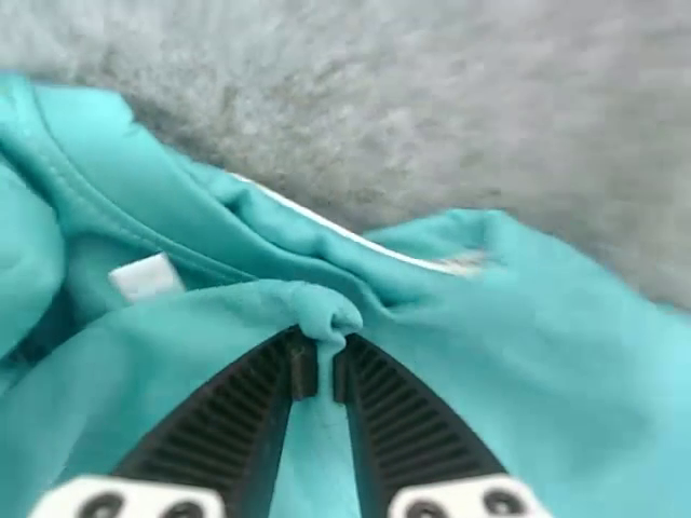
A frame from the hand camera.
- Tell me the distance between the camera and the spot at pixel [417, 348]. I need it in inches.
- About 6.4 in from the camera.
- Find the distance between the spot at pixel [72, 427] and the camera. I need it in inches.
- 5.8 in.
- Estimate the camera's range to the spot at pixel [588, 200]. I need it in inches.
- The camera is 7.1 in from the spot at pixel [588, 200].
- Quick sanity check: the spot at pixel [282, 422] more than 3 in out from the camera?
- Yes
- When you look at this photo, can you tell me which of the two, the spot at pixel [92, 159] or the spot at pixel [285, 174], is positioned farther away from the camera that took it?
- The spot at pixel [285, 174] is the farther one.
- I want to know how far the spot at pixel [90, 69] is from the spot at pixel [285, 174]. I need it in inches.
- I'd say 2.8 in.
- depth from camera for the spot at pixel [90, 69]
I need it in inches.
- The camera is 6.4 in from the spot at pixel [90, 69].
